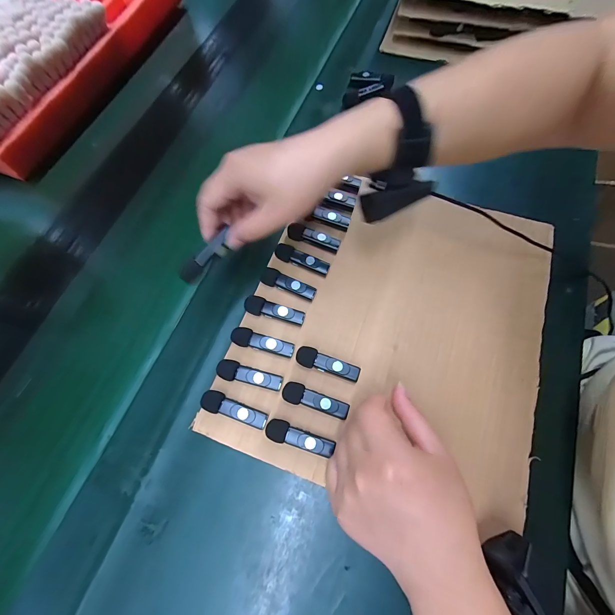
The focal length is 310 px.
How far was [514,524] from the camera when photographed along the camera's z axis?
258mm

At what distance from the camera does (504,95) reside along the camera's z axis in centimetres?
23.6

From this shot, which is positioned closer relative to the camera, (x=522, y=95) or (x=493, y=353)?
(x=522, y=95)

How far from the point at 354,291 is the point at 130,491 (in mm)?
287

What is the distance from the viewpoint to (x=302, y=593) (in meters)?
0.254

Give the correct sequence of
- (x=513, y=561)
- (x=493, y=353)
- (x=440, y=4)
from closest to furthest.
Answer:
(x=513, y=561)
(x=493, y=353)
(x=440, y=4)

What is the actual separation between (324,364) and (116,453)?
212mm

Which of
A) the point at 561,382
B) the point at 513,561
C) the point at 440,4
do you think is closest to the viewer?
the point at 513,561

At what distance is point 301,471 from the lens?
0.282 m

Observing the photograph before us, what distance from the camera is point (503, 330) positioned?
32.9cm

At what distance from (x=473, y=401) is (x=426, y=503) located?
0.146 meters

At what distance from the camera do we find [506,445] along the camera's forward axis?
0.920ft

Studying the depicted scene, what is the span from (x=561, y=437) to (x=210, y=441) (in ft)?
1.291

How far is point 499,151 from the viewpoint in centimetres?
27.9

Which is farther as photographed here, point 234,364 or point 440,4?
point 440,4

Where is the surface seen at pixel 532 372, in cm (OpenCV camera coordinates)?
(22.1, 6.4, 30.5)

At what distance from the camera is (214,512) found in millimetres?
276

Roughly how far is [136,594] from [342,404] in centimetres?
22.8

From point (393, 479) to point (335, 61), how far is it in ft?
1.875

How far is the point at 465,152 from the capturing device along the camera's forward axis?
278 millimetres

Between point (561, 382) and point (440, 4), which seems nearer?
point (561, 382)

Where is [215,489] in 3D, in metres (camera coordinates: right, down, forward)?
(-0.083, 0.164, 0.281)

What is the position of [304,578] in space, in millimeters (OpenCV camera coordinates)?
(-3, 224, 257)
